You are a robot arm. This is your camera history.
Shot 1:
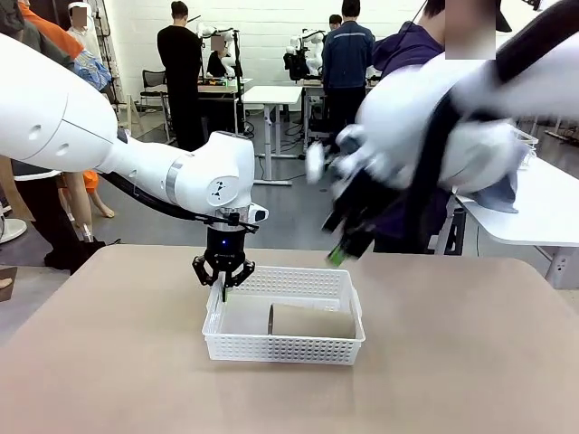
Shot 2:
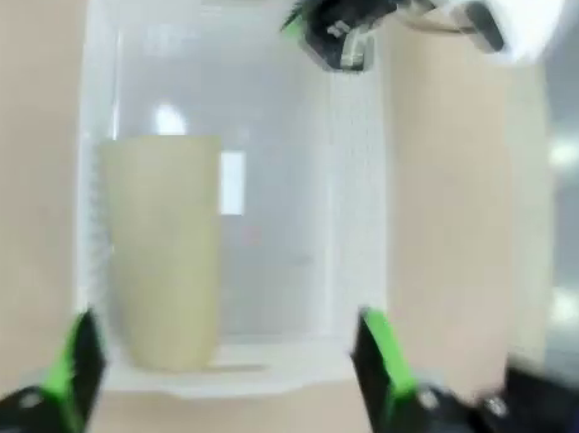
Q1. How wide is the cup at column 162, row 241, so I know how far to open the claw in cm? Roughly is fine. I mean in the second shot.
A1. 7

